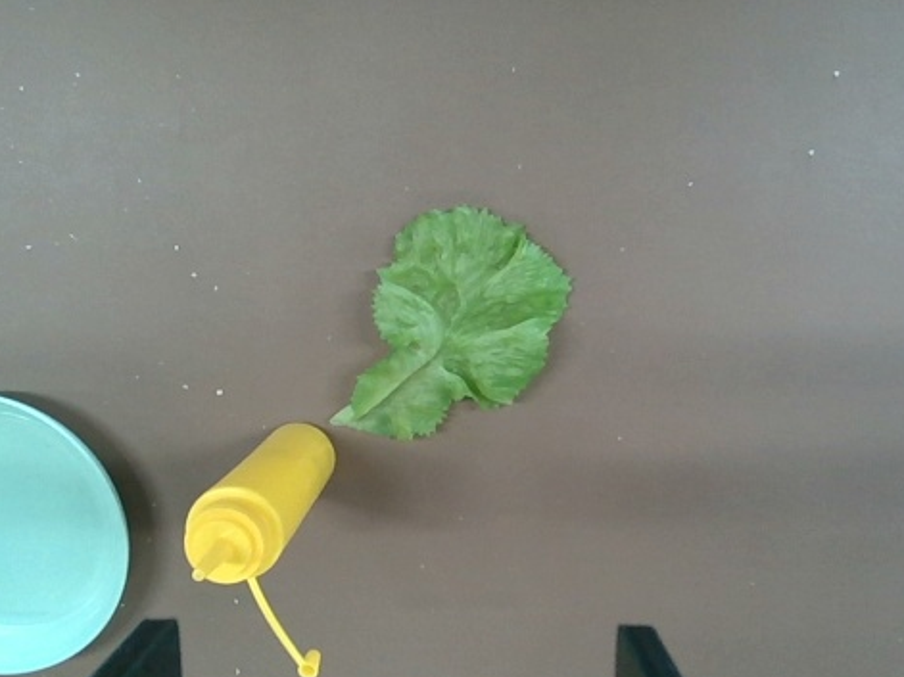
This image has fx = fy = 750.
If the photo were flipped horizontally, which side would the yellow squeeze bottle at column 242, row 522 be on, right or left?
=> right
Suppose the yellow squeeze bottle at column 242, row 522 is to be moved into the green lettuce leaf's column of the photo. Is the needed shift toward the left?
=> no
